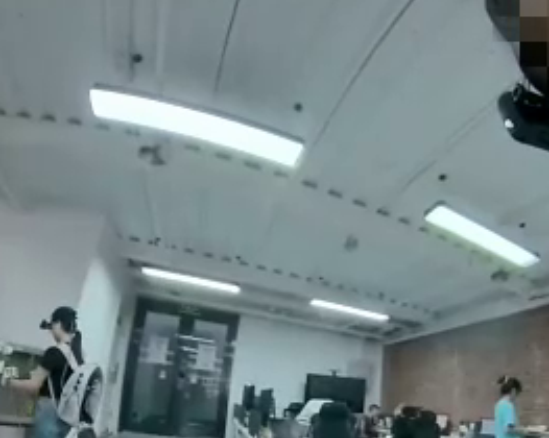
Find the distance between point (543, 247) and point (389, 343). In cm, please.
397.5cm

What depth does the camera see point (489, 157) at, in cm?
199.4cm

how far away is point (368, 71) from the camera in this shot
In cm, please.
184.3cm

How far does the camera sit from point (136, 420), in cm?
479.6cm

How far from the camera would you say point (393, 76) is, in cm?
181.1cm

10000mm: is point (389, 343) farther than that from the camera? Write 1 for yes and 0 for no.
0

